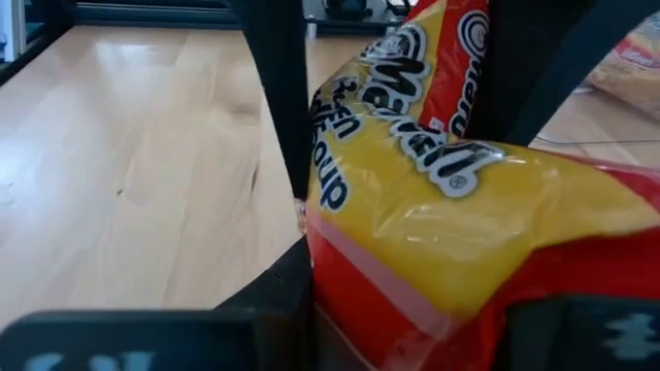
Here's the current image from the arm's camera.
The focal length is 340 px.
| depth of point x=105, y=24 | 44.4cm. |
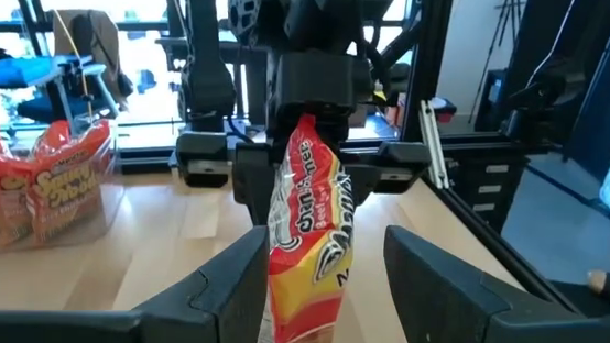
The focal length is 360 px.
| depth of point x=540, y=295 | 37.1cm. |
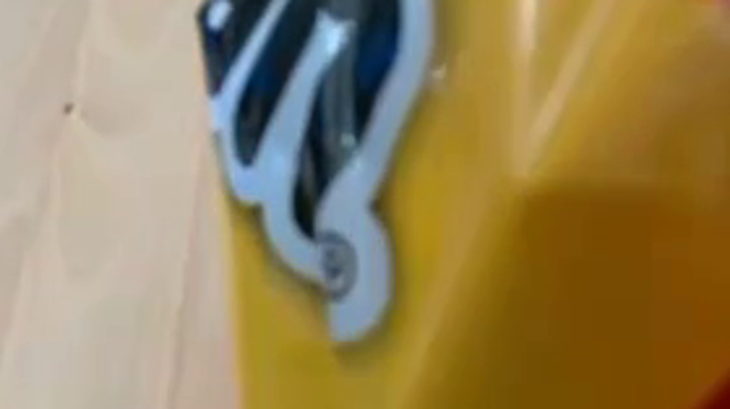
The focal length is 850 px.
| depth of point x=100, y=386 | 22.2cm. |
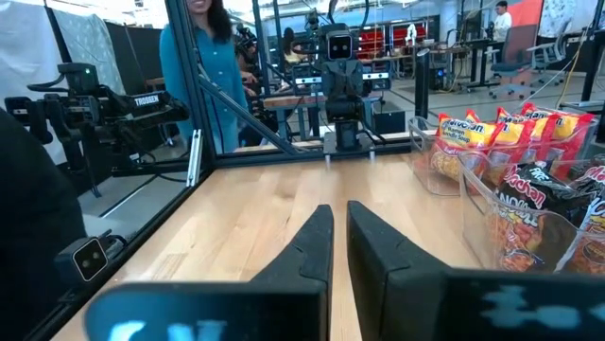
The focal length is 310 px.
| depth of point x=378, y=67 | 60.1cm. |
